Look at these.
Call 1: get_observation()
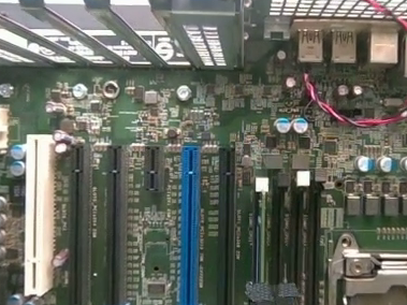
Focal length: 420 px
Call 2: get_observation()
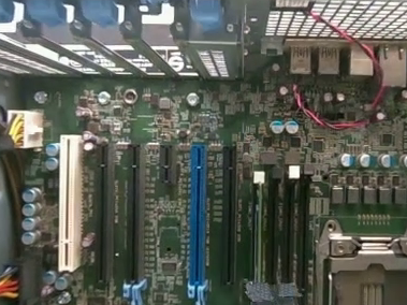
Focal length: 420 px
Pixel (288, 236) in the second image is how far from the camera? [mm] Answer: 277 millimetres.
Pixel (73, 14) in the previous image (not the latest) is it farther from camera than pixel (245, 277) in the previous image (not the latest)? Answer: No.
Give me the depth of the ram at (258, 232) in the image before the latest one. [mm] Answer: 222 millimetres.
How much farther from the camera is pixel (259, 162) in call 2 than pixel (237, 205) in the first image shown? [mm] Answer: 39 millimetres.
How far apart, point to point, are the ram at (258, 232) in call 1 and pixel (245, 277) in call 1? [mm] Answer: 35 millimetres.
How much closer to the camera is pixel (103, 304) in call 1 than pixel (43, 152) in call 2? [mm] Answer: 43 millimetres.
